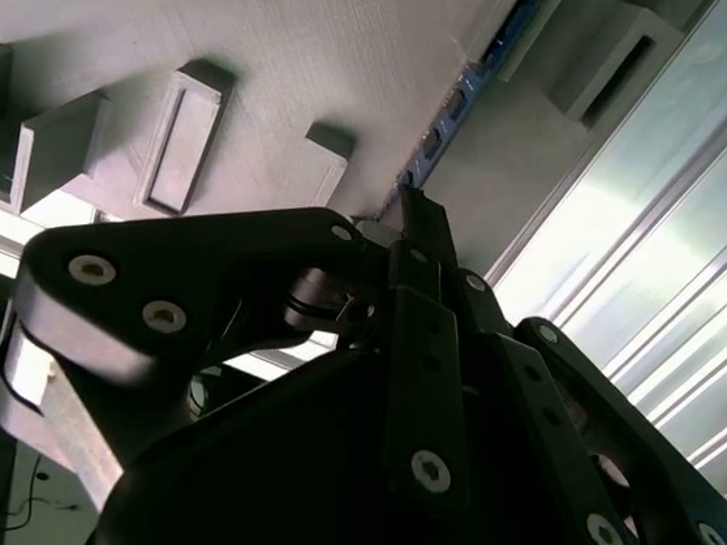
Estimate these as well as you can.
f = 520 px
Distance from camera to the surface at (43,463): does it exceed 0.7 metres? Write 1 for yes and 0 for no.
1
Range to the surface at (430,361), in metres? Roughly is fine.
Estimated at 0.09 metres.
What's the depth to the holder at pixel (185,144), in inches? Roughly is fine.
It's 7 inches away.
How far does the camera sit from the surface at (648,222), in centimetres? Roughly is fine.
The surface at (648,222) sits about 20 centimetres away.
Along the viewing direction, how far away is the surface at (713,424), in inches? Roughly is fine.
10 inches, roughly.
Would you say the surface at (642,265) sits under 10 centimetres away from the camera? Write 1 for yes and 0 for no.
0
